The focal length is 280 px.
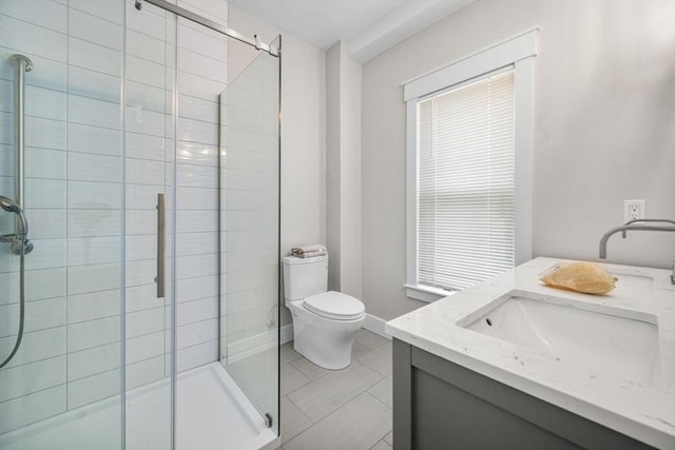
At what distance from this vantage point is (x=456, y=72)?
196cm

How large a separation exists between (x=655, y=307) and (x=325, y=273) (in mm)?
1840

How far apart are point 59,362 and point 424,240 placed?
2.17 metres

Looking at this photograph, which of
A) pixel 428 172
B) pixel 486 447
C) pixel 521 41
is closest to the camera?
pixel 486 447

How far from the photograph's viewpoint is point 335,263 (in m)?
2.51

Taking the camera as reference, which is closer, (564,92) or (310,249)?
(564,92)

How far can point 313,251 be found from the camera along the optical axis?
2271mm

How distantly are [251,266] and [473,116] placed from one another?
1757 mm

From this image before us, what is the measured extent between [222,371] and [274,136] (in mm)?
1558

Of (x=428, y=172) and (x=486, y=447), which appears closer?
(x=486, y=447)

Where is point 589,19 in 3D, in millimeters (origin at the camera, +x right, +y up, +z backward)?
(1288, 1053, -1449)

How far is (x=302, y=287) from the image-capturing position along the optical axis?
2189 mm

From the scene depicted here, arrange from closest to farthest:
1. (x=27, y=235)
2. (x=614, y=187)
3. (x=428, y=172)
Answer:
(x=27, y=235) < (x=614, y=187) < (x=428, y=172)

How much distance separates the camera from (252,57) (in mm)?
1673

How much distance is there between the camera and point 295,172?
95.8 inches

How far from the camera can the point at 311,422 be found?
147 cm

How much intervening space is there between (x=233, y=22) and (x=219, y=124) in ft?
2.67

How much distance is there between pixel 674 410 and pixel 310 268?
77.3 inches

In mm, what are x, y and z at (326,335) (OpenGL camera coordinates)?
(-74, -742, -1896)

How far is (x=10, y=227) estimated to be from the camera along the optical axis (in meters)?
1.13

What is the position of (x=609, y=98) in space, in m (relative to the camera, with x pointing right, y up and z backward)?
(1.35, 0.63, -1.40)

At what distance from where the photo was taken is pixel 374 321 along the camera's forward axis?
8.24 feet

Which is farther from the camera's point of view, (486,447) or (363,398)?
(363,398)
